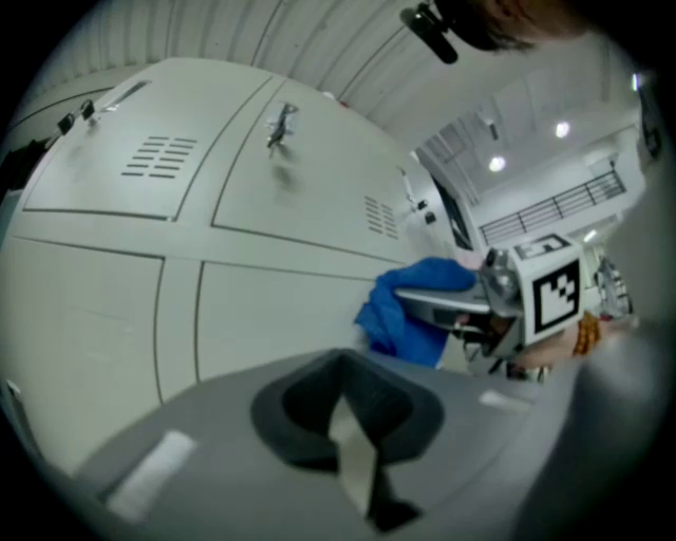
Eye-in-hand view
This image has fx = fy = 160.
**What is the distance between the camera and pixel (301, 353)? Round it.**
Maybe 12 centimeters.

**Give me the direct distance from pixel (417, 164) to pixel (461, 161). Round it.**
approx 517 centimeters

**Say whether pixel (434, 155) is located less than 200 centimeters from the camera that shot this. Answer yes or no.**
No

